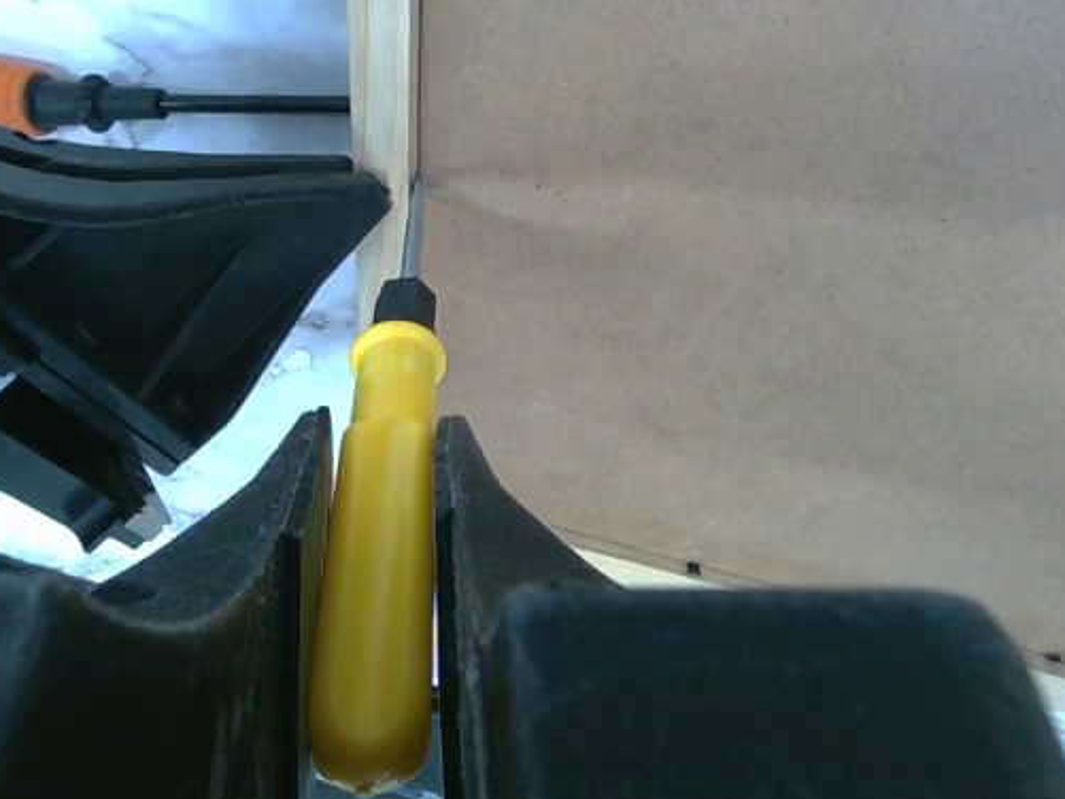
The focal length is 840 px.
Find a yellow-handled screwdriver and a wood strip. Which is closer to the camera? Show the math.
Yellow-handled screwdriver: at (375, 638), depth ≈ 10.7 cm
Wood strip: at (383, 124), depth ≈ 20.2 cm
Compare the depths: 10.7 < 20.2
Closer: yellow-handled screwdriver
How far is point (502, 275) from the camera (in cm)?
22.4
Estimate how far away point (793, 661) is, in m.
0.03
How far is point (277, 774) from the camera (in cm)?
7.7
